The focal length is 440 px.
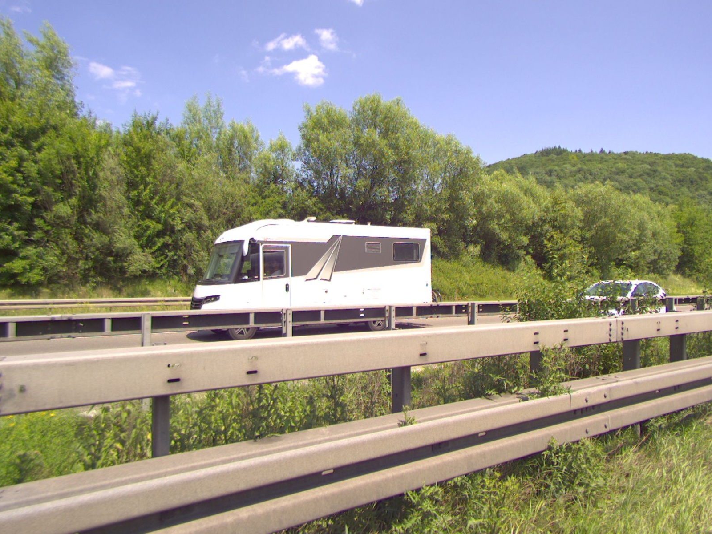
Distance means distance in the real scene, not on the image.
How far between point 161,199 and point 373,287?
48.0ft

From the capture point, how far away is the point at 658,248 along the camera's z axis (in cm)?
5245

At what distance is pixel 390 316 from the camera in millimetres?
5037

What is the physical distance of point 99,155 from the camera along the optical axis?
20175mm

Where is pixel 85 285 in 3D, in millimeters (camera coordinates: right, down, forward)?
(-12448, 816, 19550)

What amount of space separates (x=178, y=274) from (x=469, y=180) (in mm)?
22521

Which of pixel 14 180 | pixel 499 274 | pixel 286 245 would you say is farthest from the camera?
pixel 499 274

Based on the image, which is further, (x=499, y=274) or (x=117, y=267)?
(x=499, y=274)

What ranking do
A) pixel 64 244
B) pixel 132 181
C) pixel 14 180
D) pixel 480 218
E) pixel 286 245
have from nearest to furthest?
pixel 286 245 → pixel 14 180 → pixel 64 244 → pixel 132 181 → pixel 480 218

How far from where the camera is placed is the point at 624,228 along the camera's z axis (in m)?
44.7

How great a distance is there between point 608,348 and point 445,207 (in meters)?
30.4

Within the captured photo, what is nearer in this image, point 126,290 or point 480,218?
point 126,290

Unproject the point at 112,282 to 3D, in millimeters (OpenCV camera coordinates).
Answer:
(-11631, 722, 20418)

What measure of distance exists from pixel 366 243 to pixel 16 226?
16.6 meters

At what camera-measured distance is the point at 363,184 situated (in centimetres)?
3018

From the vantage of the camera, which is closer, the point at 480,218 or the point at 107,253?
the point at 107,253

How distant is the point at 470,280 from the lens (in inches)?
1259

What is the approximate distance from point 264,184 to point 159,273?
985cm

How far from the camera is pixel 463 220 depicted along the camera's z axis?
3431 cm

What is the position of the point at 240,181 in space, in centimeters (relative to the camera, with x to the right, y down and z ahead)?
(-702, -496, 2619)

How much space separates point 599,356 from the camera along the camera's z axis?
4810 mm

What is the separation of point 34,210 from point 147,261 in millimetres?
5195

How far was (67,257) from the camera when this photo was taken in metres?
20.5
